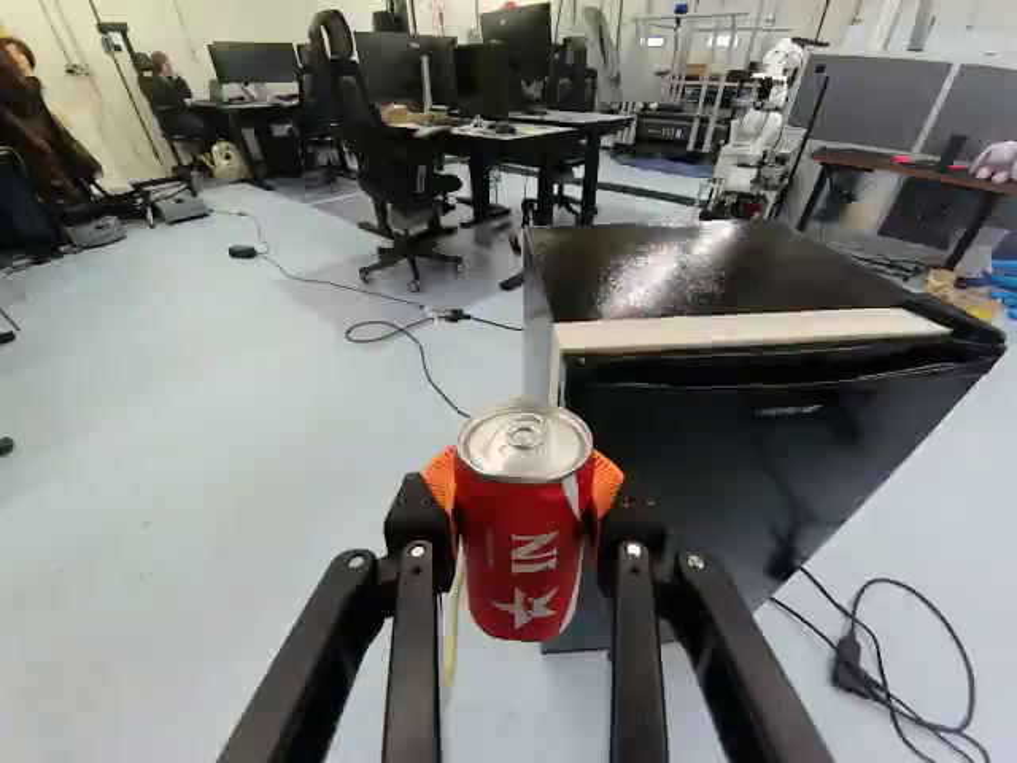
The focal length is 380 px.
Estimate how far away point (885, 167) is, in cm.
215.6
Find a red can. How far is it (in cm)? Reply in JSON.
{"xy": [525, 453], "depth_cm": 14.5}
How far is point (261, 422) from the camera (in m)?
1.40
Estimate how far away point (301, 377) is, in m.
1.60
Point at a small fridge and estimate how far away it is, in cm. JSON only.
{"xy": [757, 377], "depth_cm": 37.9}
